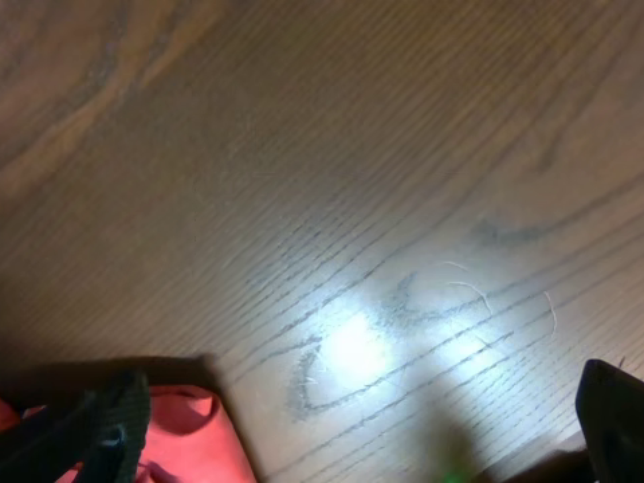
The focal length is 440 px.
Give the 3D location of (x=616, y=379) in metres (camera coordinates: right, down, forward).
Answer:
(0.056, 0.026, 0.078)

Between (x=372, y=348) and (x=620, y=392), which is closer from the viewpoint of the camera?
(x=620, y=392)

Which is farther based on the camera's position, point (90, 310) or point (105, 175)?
point (90, 310)

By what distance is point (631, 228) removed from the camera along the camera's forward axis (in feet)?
0.842

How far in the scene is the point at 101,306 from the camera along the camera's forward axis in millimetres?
283

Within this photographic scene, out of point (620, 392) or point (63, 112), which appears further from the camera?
point (63, 112)

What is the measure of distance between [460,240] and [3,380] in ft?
1.013

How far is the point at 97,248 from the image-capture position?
271 millimetres

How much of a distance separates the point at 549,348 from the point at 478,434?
0.269ft

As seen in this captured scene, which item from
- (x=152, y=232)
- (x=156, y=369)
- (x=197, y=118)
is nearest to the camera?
(x=197, y=118)

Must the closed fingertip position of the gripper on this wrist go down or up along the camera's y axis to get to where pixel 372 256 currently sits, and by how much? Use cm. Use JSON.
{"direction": "up", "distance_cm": 2.5}

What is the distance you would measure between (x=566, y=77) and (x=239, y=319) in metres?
0.242

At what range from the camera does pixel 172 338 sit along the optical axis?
0.288 meters

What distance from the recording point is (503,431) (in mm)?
305

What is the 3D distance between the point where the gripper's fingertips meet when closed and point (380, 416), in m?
0.229

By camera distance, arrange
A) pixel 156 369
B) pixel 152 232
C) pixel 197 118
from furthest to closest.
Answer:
pixel 156 369
pixel 152 232
pixel 197 118

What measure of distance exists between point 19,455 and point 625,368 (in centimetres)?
34.4

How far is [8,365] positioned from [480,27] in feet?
1.162

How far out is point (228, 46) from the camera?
23.4 cm

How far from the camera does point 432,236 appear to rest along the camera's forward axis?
26.3 centimetres

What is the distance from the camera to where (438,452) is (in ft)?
1.022

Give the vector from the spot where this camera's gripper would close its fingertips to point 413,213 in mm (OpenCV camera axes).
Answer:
(47, -51, 164)

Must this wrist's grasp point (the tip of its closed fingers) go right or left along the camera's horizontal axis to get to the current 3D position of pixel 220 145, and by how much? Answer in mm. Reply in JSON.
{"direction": "left", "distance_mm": 64}

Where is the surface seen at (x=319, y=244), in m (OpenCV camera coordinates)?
(-0.001, 0.002, 0.266)

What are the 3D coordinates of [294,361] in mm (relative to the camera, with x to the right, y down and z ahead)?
(-17, 80, 291)

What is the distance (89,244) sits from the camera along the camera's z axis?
0.888 ft

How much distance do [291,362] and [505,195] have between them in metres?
0.173
